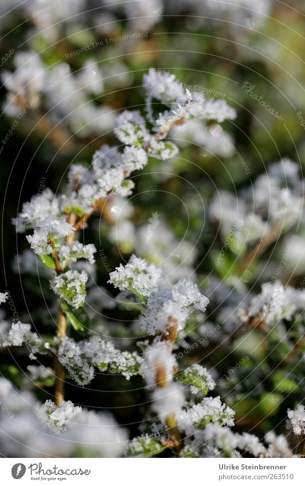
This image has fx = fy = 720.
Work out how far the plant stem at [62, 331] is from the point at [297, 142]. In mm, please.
~92 mm
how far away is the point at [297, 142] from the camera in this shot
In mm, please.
~213 mm
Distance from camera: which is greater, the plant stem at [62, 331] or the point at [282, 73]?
The point at [282, 73]
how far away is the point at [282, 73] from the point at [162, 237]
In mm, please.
~64 mm
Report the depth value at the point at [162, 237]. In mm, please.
~199 mm
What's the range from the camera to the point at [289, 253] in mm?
~204 mm
